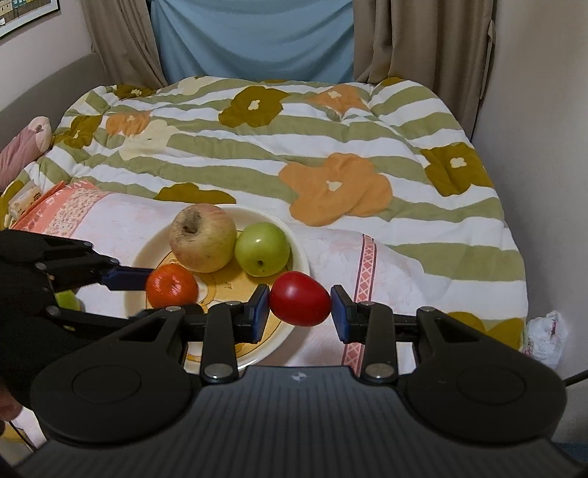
**Determine if the orange tangerine sits right or left of the green apple @ [261, 248] in the picture.**
left

**If the green fruit @ [68, 300] were picked up and set down at the orange tangerine, which way would it have moved across the image: left or right?**
right

**For a robot that picked up the cream plate @ [297, 253], which way would it carry it to reach the big reddish-yellow apple @ [203, 237], left or right in the frame?**
left

**Consider the orange tangerine. Is the red tomato @ [300, 297] to its right or its left in the image?**
right

